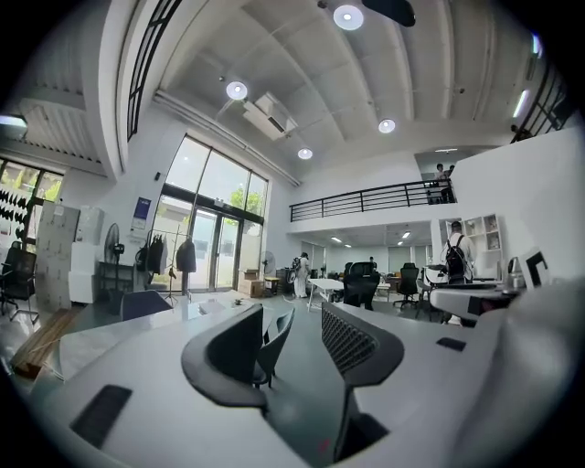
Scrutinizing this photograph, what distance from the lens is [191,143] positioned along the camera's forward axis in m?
3.241

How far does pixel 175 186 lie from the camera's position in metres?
2.935

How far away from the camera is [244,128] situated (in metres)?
4.238

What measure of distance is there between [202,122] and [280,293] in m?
5.995

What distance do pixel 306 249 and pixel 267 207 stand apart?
3.279 metres

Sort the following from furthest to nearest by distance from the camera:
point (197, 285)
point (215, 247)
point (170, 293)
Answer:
1. point (215, 247)
2. point (197, 285)
3. point (170, 293)

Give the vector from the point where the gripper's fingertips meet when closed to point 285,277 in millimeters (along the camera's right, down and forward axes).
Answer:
(-296, 1462, 4931)

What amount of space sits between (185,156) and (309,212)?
5.005 m

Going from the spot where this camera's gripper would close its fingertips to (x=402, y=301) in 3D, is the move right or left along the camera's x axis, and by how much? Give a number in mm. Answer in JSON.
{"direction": "right", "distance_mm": 3127}

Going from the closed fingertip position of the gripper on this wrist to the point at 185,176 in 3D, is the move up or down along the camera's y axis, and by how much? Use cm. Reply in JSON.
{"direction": "up", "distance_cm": 177.0}

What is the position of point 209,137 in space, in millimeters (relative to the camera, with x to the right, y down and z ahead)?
(-2649, -3158, 3444)

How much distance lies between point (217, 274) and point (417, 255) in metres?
9.956

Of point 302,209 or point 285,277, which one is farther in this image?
point 302,209

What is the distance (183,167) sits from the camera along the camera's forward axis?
311.2 centimetres

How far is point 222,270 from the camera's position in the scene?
4044 mm

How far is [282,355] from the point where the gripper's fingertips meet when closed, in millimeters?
1891

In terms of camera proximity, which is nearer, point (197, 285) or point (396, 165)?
point (197, 285)

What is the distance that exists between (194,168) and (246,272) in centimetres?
358.8

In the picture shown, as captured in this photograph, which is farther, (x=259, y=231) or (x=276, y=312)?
(x=259, y=231)

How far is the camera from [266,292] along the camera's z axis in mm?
4234

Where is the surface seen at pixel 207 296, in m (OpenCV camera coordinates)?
(-2.282, 1.599, 3.197)

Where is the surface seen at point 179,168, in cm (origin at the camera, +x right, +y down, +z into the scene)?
(-321.5, -193.6, 303.4)

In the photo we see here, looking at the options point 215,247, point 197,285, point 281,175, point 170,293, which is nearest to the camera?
point 170,293

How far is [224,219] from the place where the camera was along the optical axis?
421.7cm

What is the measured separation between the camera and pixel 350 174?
5142 mm

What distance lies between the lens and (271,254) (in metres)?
5.010

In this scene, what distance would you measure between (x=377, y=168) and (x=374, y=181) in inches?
22.81
